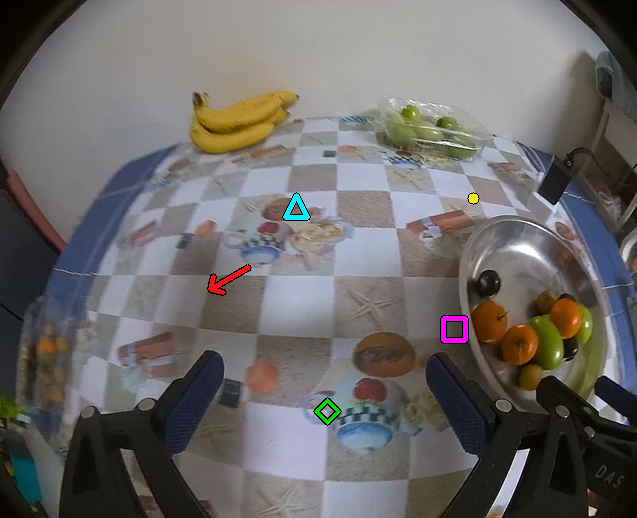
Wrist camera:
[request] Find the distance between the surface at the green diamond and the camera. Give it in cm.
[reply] 17 centimeters
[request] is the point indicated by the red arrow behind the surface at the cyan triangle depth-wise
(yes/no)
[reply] no
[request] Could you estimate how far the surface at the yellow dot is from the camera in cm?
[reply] 28 centimeters
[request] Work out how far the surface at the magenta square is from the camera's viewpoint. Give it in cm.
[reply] 20 centimeters
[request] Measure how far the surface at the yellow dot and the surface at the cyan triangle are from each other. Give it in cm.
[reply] 24 centimeters
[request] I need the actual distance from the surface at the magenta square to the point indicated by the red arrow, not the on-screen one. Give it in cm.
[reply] 25 centimeters
